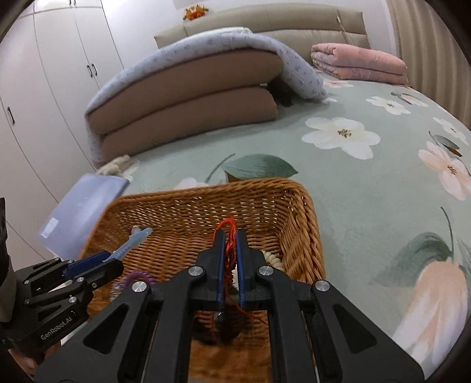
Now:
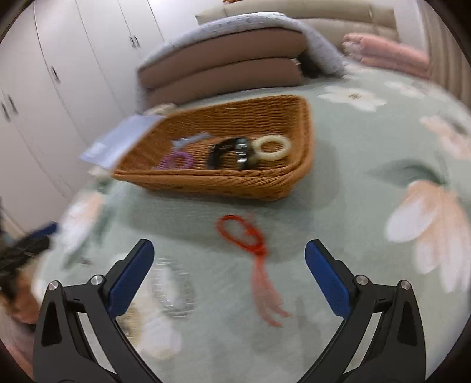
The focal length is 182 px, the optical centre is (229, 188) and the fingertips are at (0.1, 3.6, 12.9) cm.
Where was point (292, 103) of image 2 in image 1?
[284, 195]
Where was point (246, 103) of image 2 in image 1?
[218, 193]
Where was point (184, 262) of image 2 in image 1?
out of view
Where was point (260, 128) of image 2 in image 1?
[238, 226]
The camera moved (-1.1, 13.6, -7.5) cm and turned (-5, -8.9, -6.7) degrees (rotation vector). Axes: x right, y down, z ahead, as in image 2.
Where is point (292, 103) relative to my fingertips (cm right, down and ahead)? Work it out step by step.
Match in image 1: (284, 195)
Lens distortion: too large to triangulate
Depth: about 25.8 cm
Right of the camera: about 10.2 cm
Down from the camera: about -13.7 cm
Offset = (right, down, depth) - fingertips = (10.2, -13.7, 25.8) - (0.1, 3.6, 12.9) = (10.1, -17.3, 12.9) cm
Between the fingers? no
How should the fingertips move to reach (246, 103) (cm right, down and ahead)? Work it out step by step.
Match in image 1: (218, 193)
Lens distortion: too large to triangulate
Depth: about 29.0 cm
Right of the camera: about 2.9 cm
Down from the camera: about -14.8 cm
Offset = (right, down, depth) - fingertips = (2.9, -14.8, 29.0) - (0.1, 3.6, 12.9) = (2.8, -18.4, 16.1) cm
Between the fingers? no
